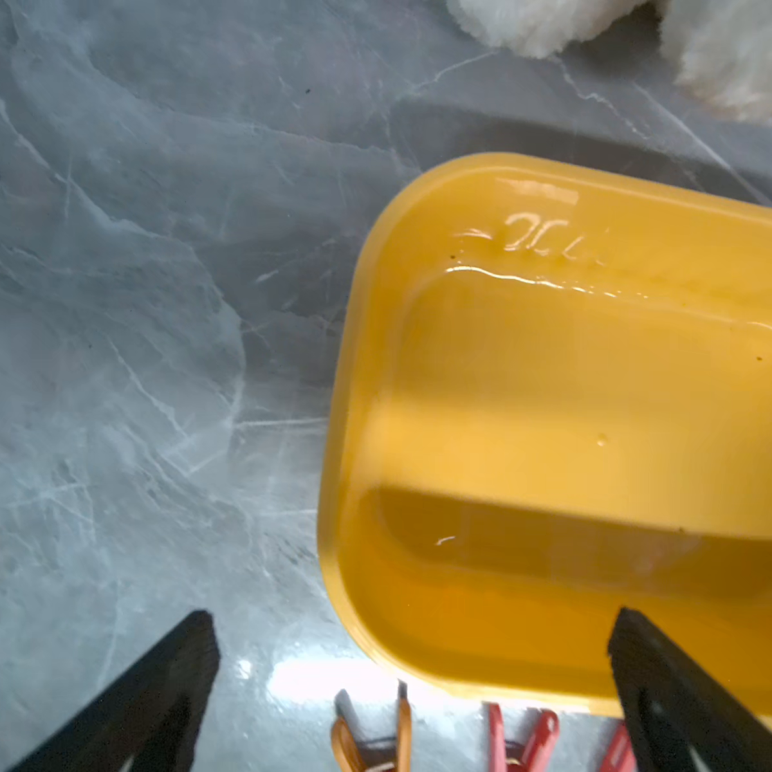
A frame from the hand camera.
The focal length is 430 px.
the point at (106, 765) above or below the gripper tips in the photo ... below
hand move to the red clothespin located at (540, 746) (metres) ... 0.05 to the right; 0.14 down; 0.05 forward
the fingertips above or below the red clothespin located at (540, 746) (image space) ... above
